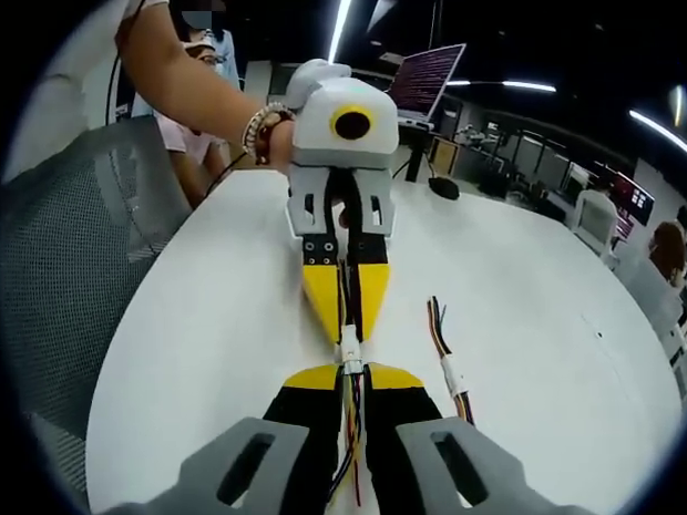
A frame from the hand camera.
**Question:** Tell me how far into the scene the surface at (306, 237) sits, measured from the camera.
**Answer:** Depth: 14.9 cm.

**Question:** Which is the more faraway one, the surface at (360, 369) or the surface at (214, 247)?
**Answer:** Probably the surface at (214, 247).

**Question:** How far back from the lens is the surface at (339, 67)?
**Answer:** It's 14.0 cm away.

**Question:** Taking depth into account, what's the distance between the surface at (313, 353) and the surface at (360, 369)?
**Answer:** Around 4.7 cm, point to point.

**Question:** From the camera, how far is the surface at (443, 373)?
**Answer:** Roughly 14.8 cm.

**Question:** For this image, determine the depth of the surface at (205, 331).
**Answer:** 15.0 cm or so.

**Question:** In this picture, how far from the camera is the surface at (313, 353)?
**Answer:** Roughly 15.3 cm from the viewpoint.

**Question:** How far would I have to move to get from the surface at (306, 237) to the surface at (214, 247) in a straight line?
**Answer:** ~14.9 cm

